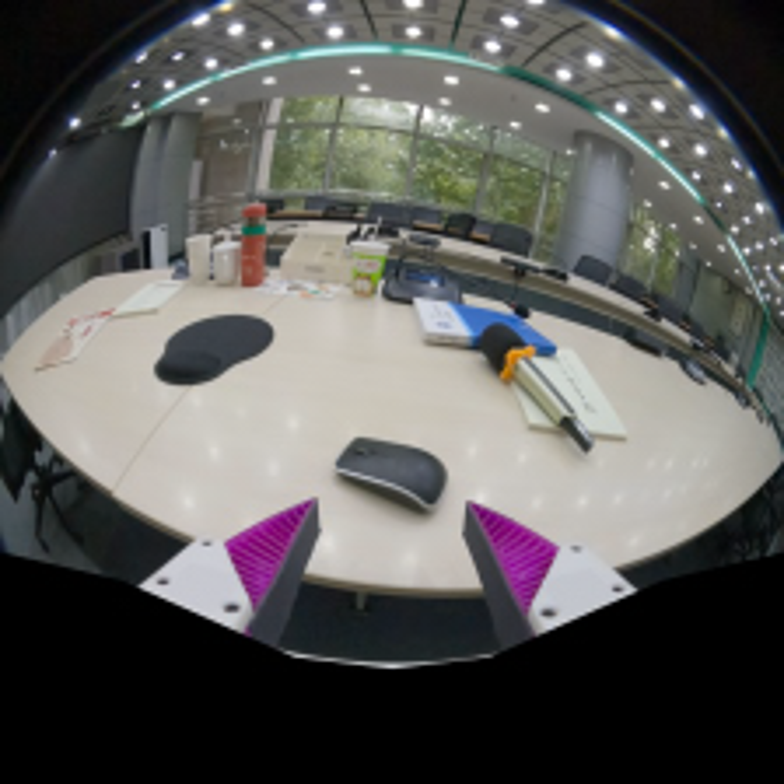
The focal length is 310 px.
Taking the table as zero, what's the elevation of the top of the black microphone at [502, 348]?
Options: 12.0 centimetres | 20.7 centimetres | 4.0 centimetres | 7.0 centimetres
7.0 centimetres
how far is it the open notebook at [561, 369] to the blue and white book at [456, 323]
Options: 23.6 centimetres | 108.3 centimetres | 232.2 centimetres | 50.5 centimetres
23.6 centimetres
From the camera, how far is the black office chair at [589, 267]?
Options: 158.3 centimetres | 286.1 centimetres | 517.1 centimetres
286.1 centimetres
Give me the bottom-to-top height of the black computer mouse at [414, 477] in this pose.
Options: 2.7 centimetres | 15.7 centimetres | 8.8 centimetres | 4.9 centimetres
2.7 centimetres
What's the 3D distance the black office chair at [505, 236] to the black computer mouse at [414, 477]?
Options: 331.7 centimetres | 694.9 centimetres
331.7 centimetres
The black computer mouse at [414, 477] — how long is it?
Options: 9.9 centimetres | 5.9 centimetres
9.9 centimetres
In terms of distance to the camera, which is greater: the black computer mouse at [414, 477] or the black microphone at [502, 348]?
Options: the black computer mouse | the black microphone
the black microphone
